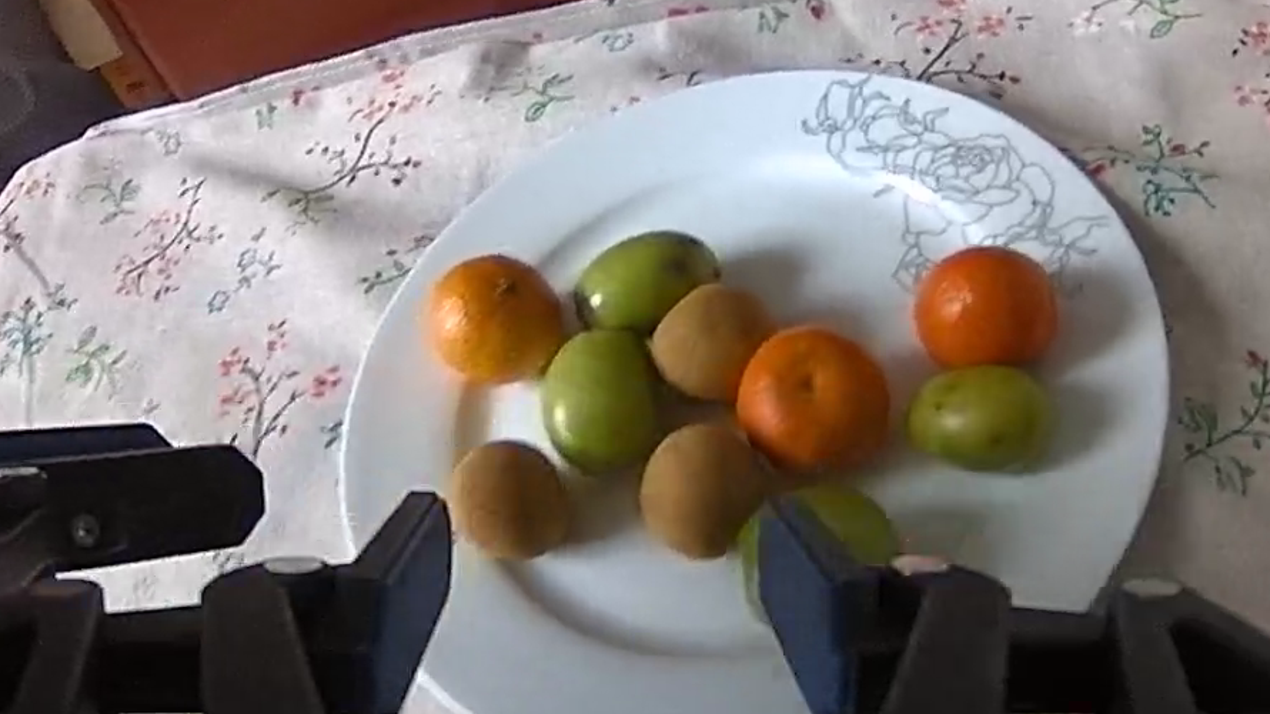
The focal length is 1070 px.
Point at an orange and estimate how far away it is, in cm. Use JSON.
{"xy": [814, 400], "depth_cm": 22.2}
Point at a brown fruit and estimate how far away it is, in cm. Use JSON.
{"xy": [711, 334], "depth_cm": 24.5}
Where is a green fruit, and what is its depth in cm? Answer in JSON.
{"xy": [600, 393], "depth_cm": 24.4}
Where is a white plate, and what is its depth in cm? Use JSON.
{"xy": [624, 657], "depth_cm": 21.7}
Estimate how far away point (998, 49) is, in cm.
31.3
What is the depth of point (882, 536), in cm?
19.9
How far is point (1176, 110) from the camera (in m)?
0.275
